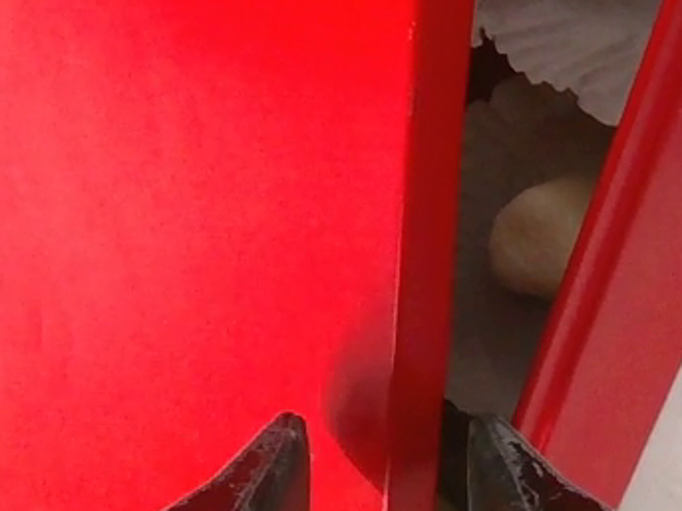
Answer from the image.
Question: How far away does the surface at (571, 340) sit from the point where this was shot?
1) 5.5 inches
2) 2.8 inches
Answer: 1)

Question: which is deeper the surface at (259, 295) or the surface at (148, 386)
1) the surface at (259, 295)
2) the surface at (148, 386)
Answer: 2)

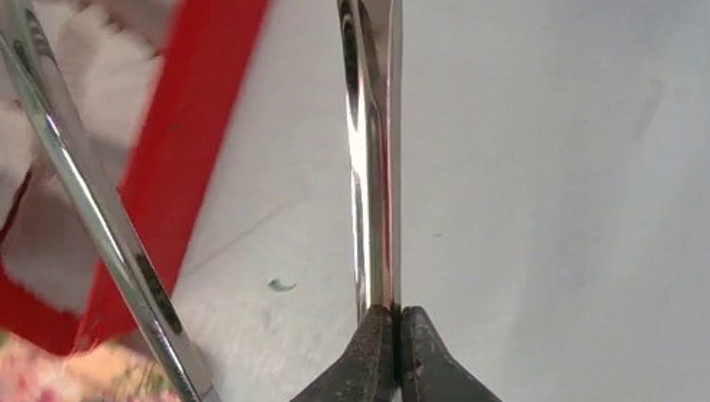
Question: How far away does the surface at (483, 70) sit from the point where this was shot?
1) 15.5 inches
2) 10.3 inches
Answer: 2)

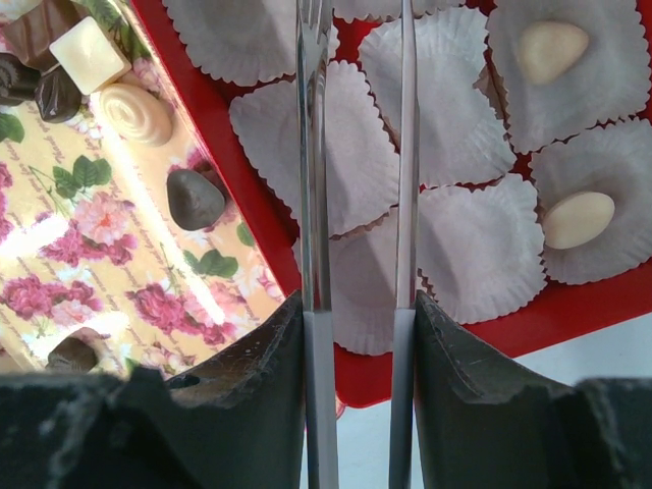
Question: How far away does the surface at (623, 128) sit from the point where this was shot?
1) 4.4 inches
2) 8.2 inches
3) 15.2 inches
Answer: 2)

